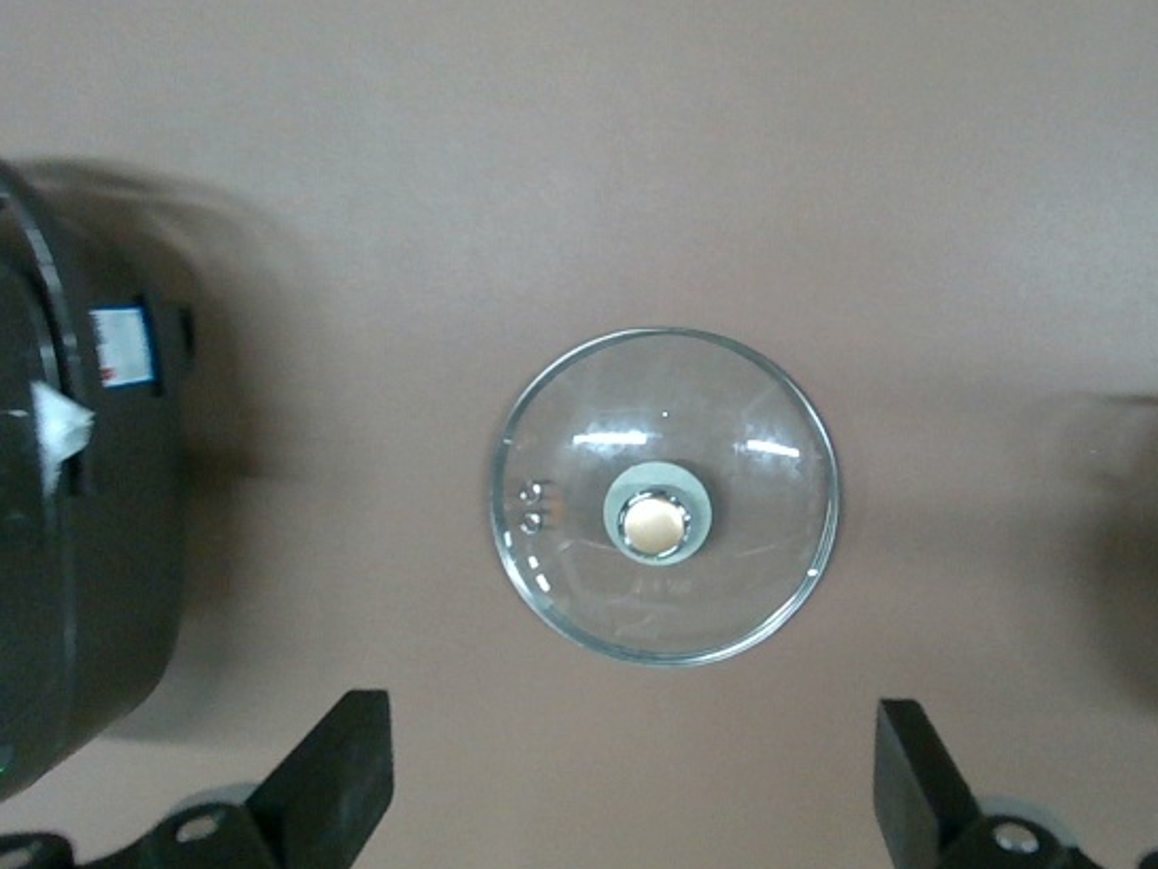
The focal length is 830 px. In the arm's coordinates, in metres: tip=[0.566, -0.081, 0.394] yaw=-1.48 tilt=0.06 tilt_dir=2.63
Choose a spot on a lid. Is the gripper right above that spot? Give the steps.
Lid: pixel (668, 485)
Spot straight below the gripper: (692, 440)
Offset right in the picture: about -0.015 m
Offset up in the picture: about -0.023 m
Picture right, in the arm's axes = (cos(yaw), sin(yaw)) = (cos(-1.48), sin(-1.48)) = (0.091, -0.996)
Picture up, in the arm's axes = (-sin(yaw), cos(yaw)) = (0.996, 0.091)
Move = offset right * picture right + offset up * picture up = -0.015 * (0.091, -0.996) + (-0.023) * (0.996, 0.091) = (-0.024, 0.013) m
Goal = tip + move = (0.566, -0.081) + (-0.024, 0.013) = (0.542, -0.068) m
Distance to move = sqrt((-0.024)^2 + 0.013^2) = 0.027 m
Lined up (within 0.02 m)? 0.027 >= 0.02, so no
